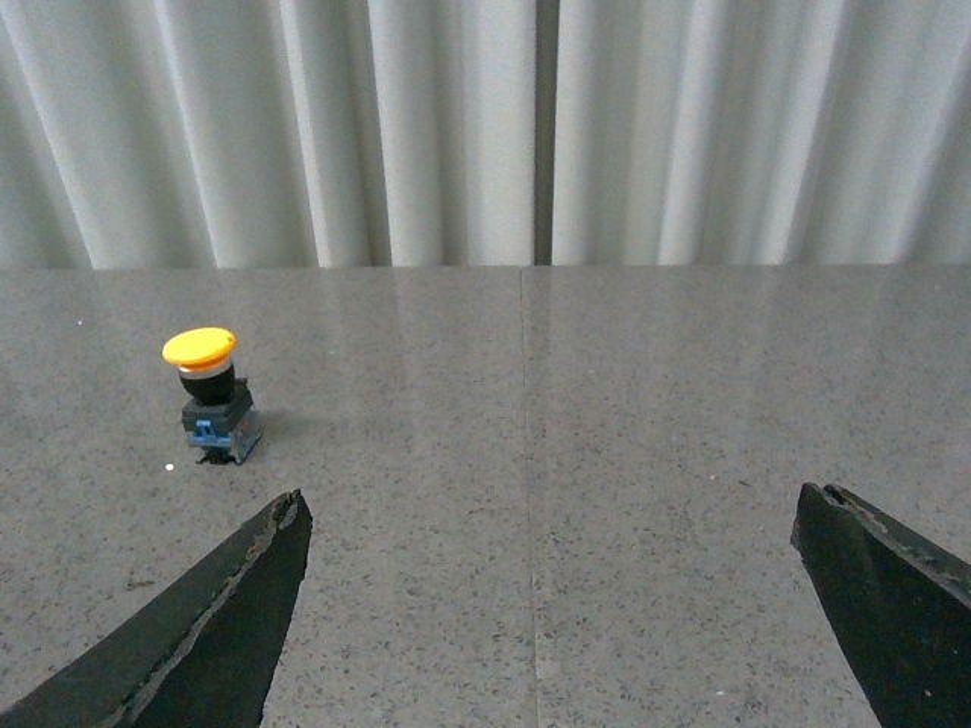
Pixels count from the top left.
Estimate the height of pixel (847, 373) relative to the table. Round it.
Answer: Its height is 0 inches.
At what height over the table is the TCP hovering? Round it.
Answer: The drop is 6 inches.
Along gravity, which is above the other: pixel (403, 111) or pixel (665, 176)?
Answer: Pixel (403, 111) is higher.
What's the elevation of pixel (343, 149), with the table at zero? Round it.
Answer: It's 5 inches up.
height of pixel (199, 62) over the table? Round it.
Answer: Its height is 8 inches.
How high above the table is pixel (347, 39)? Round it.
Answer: Its height is 9 inches.
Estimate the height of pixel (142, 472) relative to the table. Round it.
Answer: It's 0 inches up.
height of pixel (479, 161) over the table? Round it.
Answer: It's 4 inches up.
